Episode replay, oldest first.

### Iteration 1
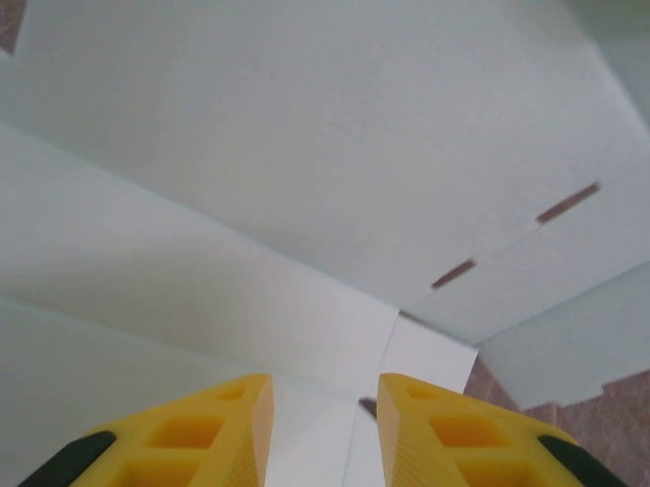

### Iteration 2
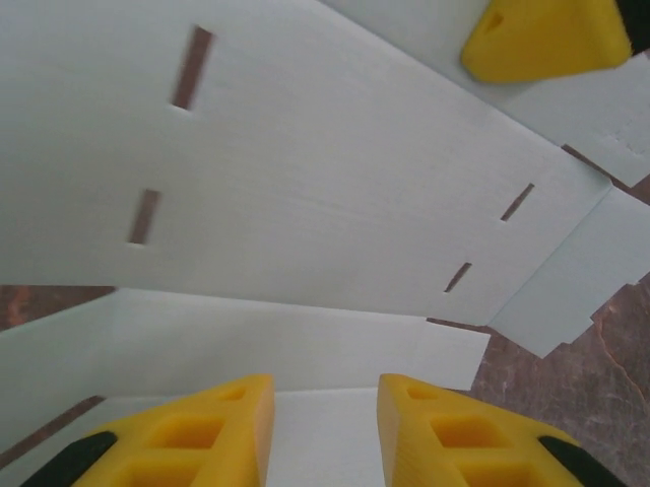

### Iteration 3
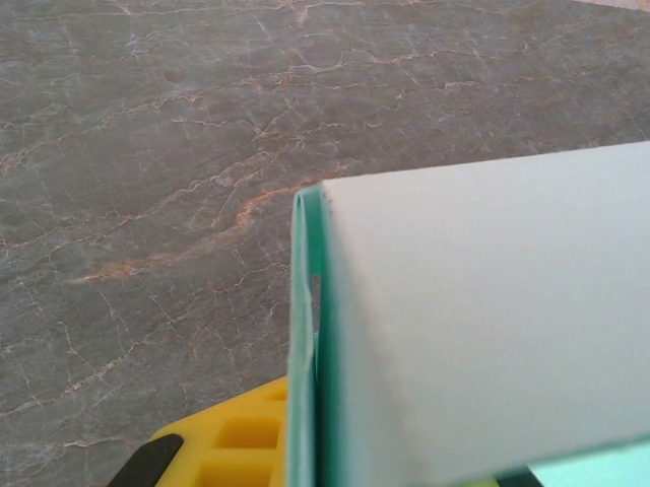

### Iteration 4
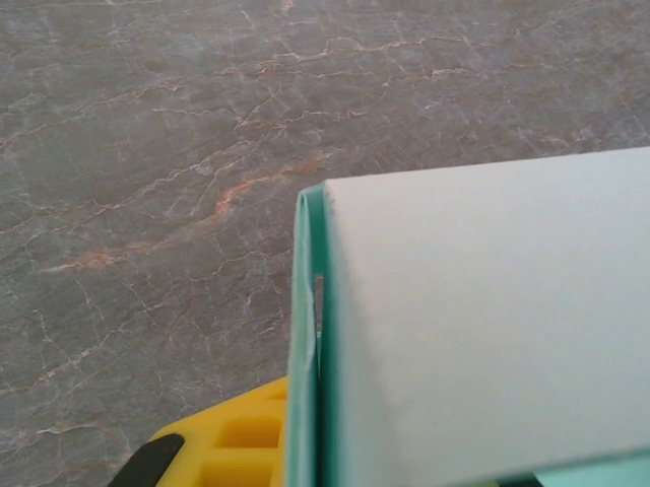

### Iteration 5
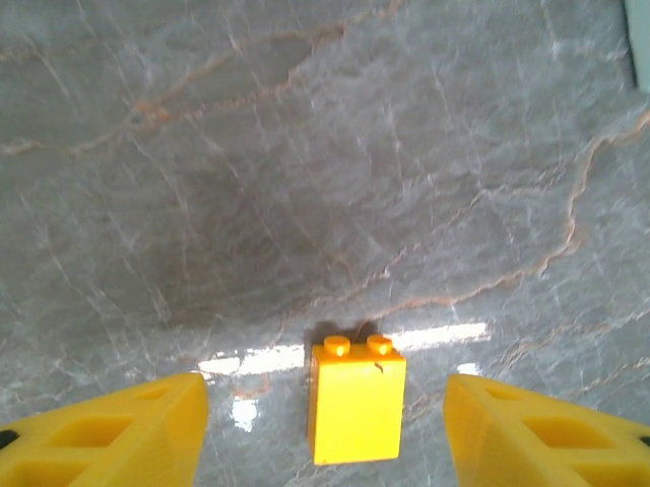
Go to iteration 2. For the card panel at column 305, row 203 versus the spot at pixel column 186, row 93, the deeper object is the card panel at column 305, row 203.
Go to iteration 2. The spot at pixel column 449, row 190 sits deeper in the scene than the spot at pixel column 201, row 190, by 1.4 inches.
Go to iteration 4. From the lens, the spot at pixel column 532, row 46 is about 15.2 inches away.
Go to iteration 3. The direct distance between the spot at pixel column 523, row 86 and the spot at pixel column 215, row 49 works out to 10.9 inches.
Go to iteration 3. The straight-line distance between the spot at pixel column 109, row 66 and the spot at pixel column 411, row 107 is 8.8 inches.
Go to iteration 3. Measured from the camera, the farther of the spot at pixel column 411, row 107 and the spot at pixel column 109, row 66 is the spot at pixel column 411, row 107.
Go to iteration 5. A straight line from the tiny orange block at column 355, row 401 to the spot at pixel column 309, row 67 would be 4.6 inches long.
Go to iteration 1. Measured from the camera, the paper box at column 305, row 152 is 4.7 inches away.
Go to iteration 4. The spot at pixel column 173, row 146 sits 10.0 inches from the camera.
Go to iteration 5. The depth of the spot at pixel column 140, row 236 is 5.2 inches.
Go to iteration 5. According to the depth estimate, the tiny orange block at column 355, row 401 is 5.5 inches from the camera.
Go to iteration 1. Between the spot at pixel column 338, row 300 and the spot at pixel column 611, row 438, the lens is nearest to the spot at pixel column 338, row 300.
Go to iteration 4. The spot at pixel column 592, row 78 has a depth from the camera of 15.1 inches.
